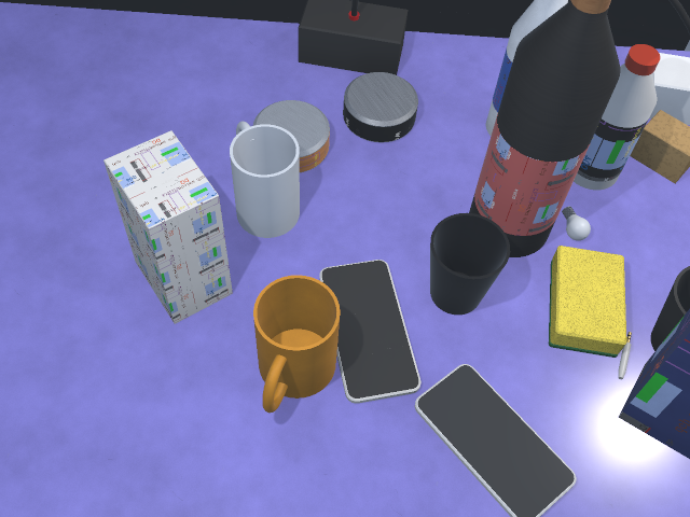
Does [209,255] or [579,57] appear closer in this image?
[579,57]

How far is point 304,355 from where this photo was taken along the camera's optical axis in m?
0.679

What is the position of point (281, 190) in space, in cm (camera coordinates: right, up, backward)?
(-6.1, 6.7, -78.9)

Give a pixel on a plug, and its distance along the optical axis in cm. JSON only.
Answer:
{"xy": [624, 358], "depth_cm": 78.2}

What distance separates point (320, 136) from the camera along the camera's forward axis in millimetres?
883

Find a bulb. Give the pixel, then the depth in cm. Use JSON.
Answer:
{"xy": [576, 224], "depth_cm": 84.7}

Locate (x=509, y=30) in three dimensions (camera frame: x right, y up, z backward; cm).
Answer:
(48.6, 67.4, -239.5)

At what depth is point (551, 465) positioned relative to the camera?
71.8 centimetres

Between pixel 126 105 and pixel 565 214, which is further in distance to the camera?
pixel 126 105

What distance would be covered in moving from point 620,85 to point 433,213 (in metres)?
0.227

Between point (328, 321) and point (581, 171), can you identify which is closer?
point (328, 321)

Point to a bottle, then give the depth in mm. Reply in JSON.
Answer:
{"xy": [621, 120], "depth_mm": 811}

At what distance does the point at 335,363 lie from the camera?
2.487 ft

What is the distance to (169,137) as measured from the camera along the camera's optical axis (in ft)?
2.318

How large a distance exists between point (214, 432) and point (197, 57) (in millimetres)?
484

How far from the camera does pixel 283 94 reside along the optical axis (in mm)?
963

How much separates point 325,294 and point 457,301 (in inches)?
5.57

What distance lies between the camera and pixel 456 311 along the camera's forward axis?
0.800 meters

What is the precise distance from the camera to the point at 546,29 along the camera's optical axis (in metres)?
0.651

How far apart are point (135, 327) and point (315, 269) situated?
18.7 centimetres

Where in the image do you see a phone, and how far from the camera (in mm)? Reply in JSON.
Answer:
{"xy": [371, 333], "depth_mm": 783}
